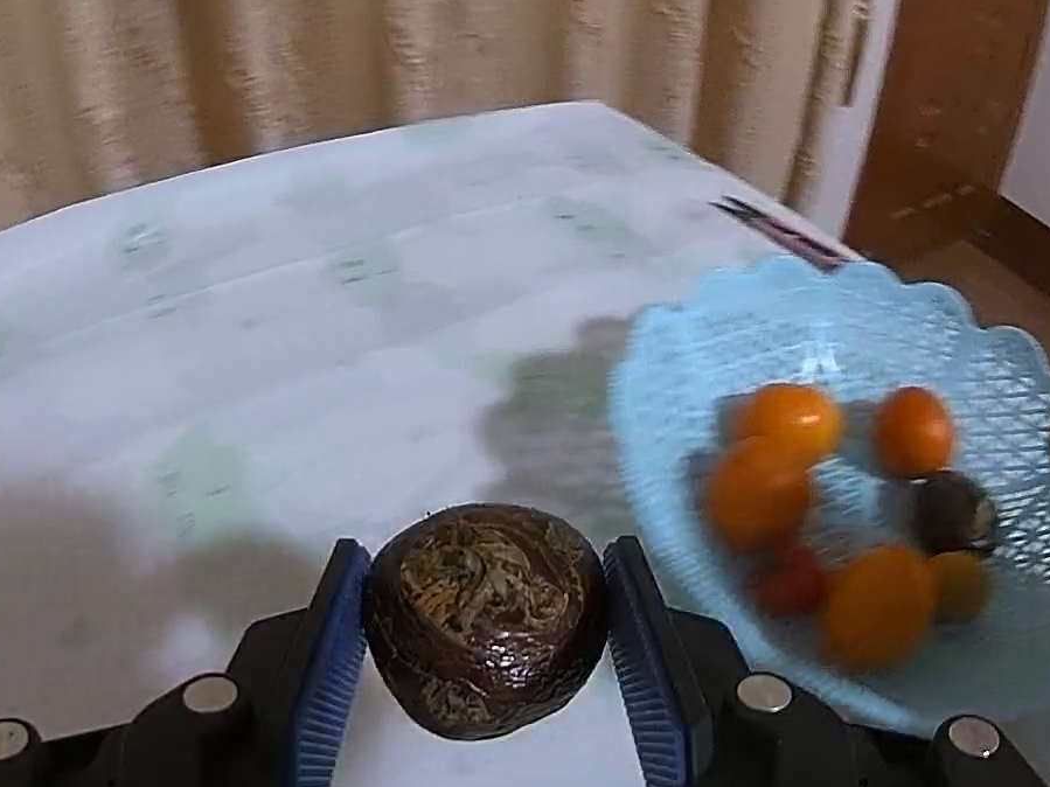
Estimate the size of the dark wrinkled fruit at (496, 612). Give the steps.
Real span ≈ 3.8 cm
Endpoints: (377, 664), (600, 568)
Apparent span = √((600 − 377)² + (664 − 568)²) = 243 px
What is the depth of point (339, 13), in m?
0.637
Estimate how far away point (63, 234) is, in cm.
38.5
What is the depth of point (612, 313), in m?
0.352
